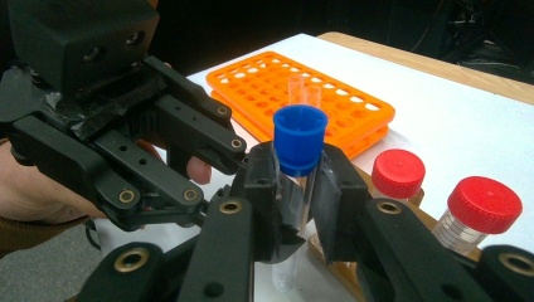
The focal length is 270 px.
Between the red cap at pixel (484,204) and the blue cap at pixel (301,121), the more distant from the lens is the red cap.
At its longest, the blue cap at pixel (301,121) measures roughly 2.0cm.
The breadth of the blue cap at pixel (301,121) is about 1.3cm.
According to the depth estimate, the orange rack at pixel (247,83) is 37.3cm from the camera.
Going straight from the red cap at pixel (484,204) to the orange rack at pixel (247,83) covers 31.3cm.
